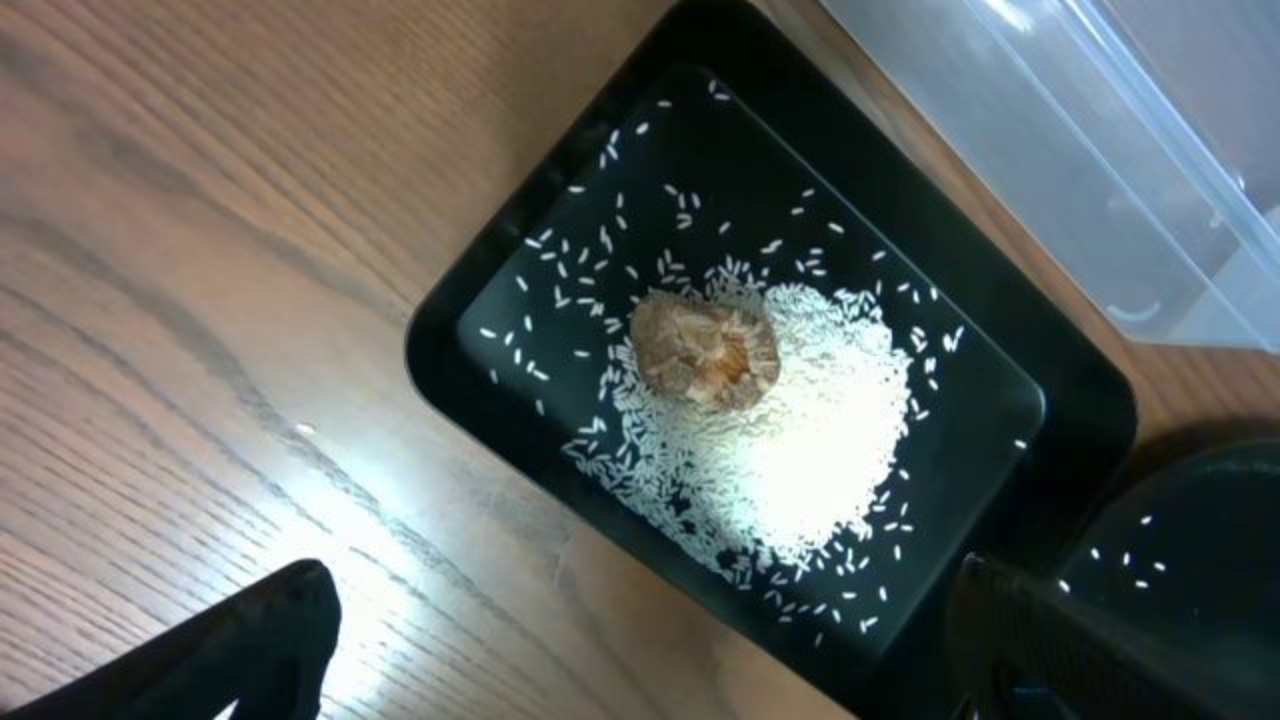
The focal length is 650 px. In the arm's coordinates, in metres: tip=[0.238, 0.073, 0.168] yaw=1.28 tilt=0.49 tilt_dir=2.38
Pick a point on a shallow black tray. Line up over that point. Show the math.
Shallow black tray: pixel (471, 301)
Where the gripper would land: (539, 433)
Gap right in the picture ≈ -0.027 m
Gap up in the picture ≈ 0.053 m
Picture right, in the arm's axes = (cos(yaw), sin(yaw)) = (cos(1.28), sin(1.28)) = (0.287, 0.958)
Picture up, in the arm's axes = (-sin(yaw), cos(yaw)) = (-0.958, 0.287)
Move = gap right × picture right + gap up × picture up = -0.027 × (0.287, 0.958) + 0.053 × (-0.958, 0.287) = (-0.059, -0.011) m
Goal = tip + move = (0.238, 0.073) + (-0.059, -0.011) = (0.179, 0.062) m
Distance to move = √((-0.059)² + (-0.011)²) = 0.060 m
Lined up before moving (within 0.02 m)? 0.060 ≥ 0.02, so no
